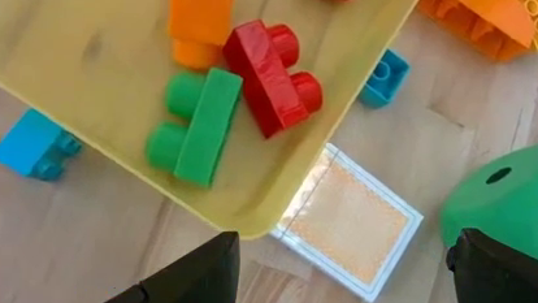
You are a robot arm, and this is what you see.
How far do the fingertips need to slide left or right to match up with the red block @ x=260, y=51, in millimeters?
left by 37 mm

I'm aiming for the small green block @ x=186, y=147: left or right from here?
left

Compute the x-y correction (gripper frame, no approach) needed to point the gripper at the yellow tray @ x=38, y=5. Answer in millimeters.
left by 165 mm, up by 64 mm

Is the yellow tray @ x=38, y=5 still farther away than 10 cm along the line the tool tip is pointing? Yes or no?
yes

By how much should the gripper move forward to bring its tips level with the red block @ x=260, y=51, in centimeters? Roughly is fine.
roughly 15 cm

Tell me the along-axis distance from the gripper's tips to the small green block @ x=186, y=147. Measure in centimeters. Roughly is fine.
roughly 12 cm

